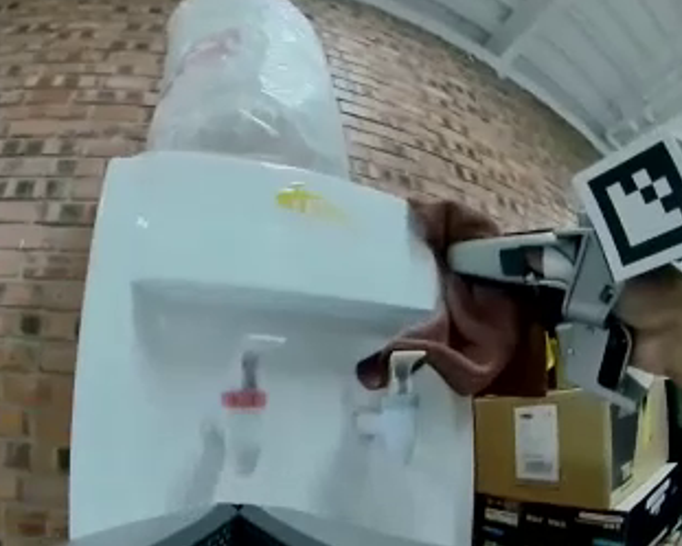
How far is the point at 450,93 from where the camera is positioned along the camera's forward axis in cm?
143.5

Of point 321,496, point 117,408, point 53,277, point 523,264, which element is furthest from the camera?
point 53,277

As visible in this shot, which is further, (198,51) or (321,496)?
(198,51)

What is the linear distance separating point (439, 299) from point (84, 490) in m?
0.288

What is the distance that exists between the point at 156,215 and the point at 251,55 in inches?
10.81

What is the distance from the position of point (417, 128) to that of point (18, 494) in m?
1.456

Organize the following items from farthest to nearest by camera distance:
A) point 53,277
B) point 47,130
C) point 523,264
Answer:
point 47,130 → point 53,277 → point 523,264

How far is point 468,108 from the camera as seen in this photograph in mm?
1450

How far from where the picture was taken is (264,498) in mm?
183

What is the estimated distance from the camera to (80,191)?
544 millimetres

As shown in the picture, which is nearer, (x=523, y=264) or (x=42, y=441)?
(x=523, y=264)

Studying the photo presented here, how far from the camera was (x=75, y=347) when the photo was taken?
43.4 cm

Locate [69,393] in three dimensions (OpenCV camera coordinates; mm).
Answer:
(-446, 191, 399)

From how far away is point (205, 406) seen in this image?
18.6 cm

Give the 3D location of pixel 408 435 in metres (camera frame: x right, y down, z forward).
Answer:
(0.048, 0.102, 0.203)

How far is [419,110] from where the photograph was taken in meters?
1.235

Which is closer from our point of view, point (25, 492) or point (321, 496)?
point (321, 496)

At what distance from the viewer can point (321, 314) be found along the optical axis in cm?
25.1

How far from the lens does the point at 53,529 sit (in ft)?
0.960

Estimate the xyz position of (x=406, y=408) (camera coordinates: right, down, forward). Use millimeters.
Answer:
(45, 85, 207)

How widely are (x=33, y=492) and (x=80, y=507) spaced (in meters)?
0.467

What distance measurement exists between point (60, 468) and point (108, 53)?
3.483 feet

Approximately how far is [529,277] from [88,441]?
29.9 cm
